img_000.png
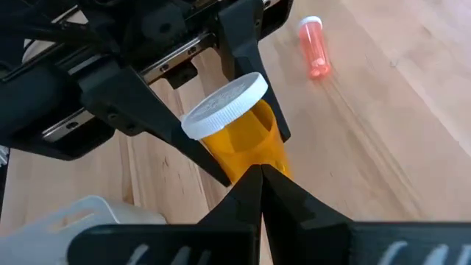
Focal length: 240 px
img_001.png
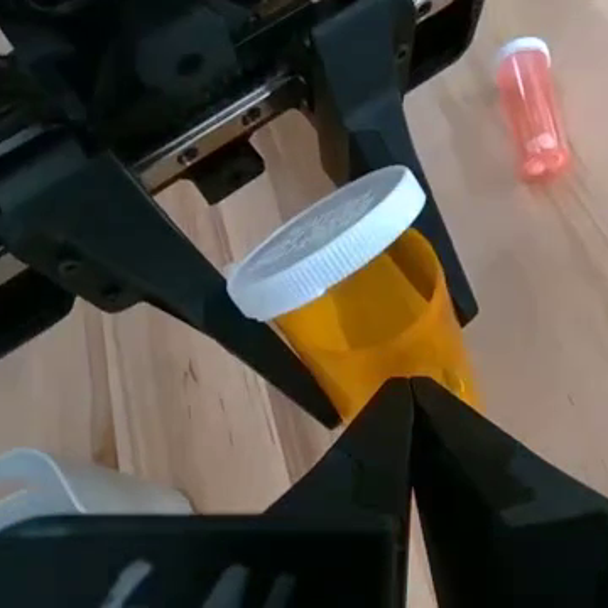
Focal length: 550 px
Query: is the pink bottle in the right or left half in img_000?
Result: right
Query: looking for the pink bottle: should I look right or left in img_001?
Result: right
